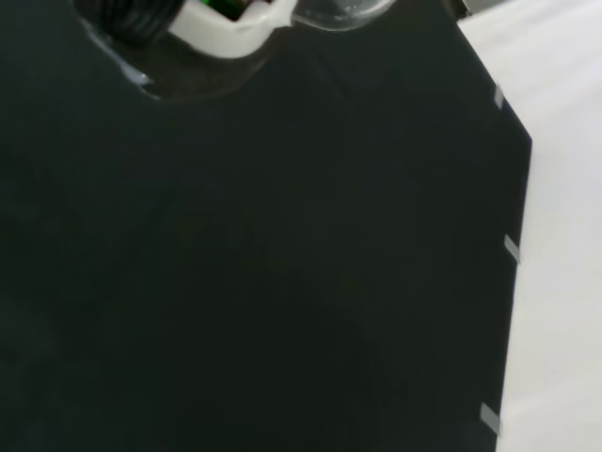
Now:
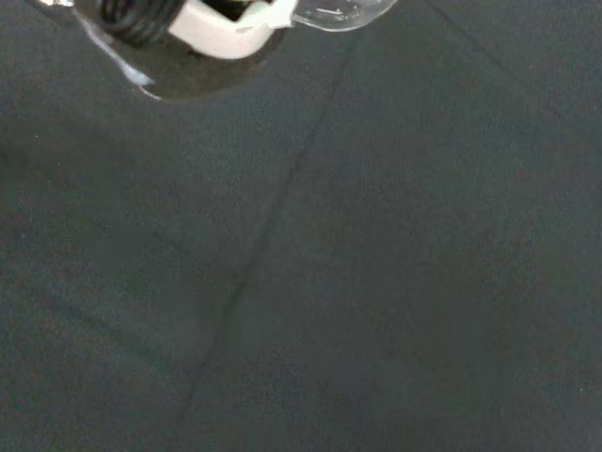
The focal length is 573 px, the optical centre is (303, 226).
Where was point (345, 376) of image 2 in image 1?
[194, 386]
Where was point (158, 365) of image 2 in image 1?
[11, 360]
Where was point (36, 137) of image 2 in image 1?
out of view
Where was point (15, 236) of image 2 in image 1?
out of view
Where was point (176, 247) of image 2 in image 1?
[46, 246]
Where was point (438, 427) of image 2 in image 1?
[271, 438]
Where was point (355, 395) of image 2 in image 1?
[200, 405]
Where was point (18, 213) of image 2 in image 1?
out of view
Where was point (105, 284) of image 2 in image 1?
out of view
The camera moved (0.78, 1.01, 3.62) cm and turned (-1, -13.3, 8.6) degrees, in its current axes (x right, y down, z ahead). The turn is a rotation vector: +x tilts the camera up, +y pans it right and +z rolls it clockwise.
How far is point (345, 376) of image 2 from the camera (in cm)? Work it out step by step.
Same point in image 1: (194, 386)
Lens distortion: small
Corrected for the turn = (194, 386) rotated by (1, 13.3, -8.6) degrees = (352, 378)
Parallax in x = 352 - 345 = 7 px, too small to triangulate
Estimated depth ≈ 37.6 cm
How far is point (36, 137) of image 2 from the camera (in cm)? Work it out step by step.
Same point in image 1: out of view, so can't triangulate
Estimated depth ≈ 32.5 cm
